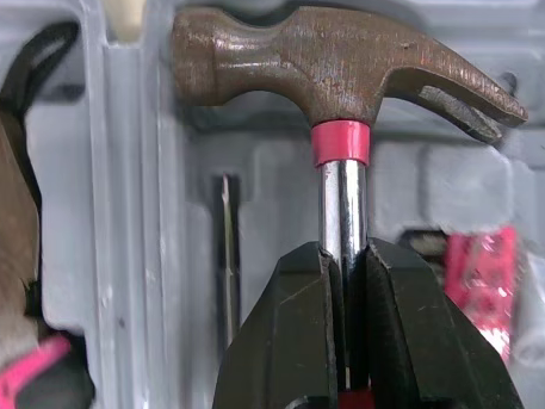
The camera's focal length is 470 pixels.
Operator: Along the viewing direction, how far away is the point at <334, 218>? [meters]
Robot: 0.097
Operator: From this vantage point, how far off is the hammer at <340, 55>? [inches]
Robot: 3.8
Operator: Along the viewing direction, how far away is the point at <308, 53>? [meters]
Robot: 0.096
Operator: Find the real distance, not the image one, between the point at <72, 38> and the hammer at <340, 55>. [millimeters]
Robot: 63
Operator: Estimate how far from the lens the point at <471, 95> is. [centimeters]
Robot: 9.8
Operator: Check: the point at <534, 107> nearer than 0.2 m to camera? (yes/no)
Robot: Yes
